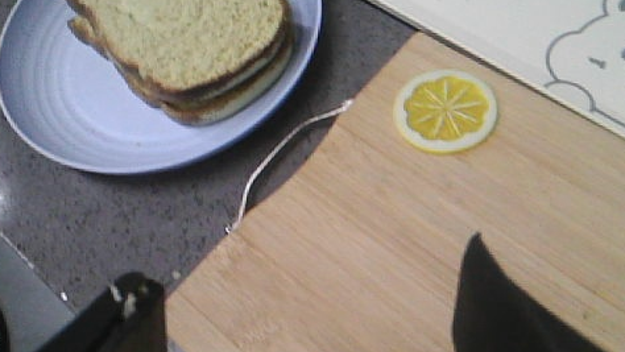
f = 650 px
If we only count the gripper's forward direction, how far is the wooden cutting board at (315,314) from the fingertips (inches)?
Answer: About 7.3 in.
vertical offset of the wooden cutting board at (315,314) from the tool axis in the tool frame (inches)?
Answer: Down: 5.2 in.
